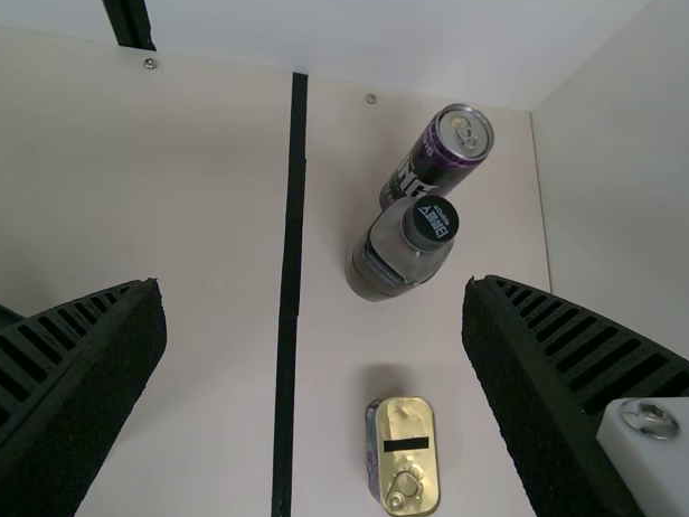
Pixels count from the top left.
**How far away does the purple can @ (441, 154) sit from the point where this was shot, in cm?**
From the lens, the purple can @ (441, 154) is about 37.0 cm away.

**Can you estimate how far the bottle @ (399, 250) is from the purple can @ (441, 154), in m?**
The straight-line distance between the purple can @ (441, 154) and the bottle @ (399, 250) is 0.092 m.

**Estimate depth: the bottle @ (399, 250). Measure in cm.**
Seen from the camera, the bottle @ (399, 250) lies at a depth of 34.7 cm.

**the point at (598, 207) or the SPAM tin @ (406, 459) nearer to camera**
From the camera's viewpoint, the closer of the point at (598, 207) and the SPAM tin @ (406, 459) is the SPAM tin @ (406, 459).

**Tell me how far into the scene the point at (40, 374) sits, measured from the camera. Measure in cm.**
The range from the camera to the point at (40, 374) is 7.4 cm.

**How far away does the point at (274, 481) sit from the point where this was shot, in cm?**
Along the camera's viewing axis, the point at (274, 481) is 40.0 cm out.

